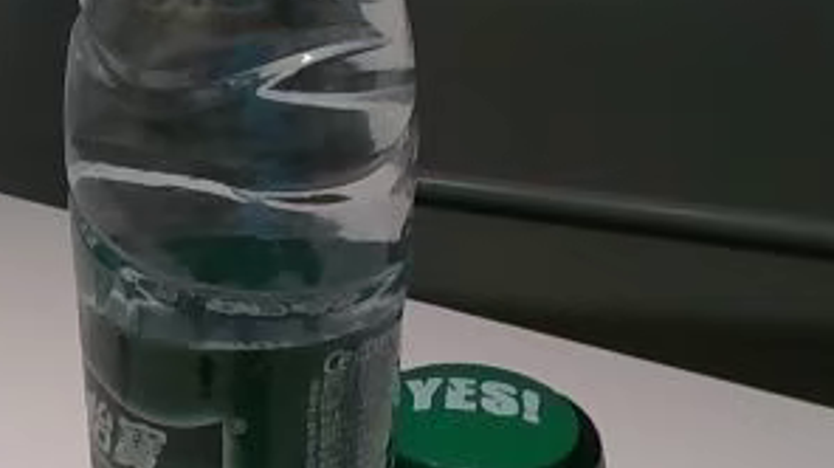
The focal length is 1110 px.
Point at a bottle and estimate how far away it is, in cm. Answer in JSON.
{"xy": [238, 66], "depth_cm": 17.4}
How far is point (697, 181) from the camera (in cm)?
88.6
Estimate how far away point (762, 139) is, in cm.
85.2
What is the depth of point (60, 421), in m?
0.399
